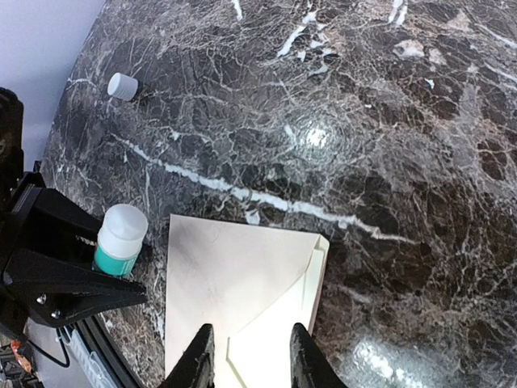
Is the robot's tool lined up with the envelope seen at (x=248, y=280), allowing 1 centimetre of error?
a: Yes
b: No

b

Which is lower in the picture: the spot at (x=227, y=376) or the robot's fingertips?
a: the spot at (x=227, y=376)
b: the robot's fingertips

a

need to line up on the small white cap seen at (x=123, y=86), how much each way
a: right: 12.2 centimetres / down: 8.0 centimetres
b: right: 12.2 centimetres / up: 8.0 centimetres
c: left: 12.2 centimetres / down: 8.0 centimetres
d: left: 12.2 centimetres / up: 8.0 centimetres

d

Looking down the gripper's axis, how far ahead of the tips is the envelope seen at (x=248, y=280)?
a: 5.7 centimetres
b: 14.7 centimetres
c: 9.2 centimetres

a

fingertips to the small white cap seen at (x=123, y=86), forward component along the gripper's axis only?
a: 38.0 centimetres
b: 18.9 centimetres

b

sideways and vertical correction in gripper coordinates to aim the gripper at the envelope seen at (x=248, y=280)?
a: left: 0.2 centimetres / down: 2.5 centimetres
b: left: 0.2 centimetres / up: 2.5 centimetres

a

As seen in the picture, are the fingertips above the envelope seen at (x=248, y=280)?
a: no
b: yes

a

